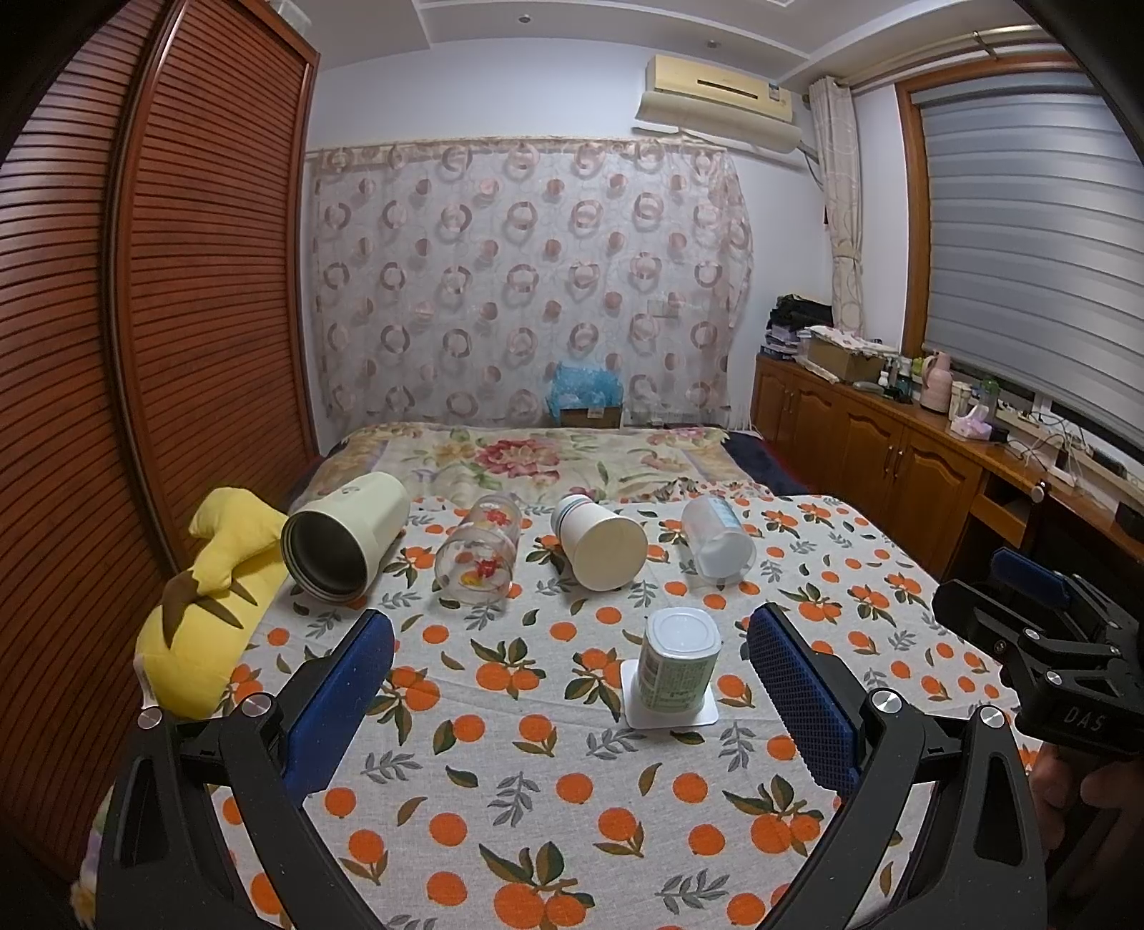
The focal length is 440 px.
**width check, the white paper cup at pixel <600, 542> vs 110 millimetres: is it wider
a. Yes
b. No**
b

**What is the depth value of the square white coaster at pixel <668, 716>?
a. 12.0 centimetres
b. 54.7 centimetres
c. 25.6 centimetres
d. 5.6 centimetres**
c

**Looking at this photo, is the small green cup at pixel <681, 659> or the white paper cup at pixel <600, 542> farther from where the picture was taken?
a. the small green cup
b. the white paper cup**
b

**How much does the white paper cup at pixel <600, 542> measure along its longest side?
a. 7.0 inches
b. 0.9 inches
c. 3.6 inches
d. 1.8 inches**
c

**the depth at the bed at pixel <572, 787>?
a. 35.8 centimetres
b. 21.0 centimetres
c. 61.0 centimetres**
b

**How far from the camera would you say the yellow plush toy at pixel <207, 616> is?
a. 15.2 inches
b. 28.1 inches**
a

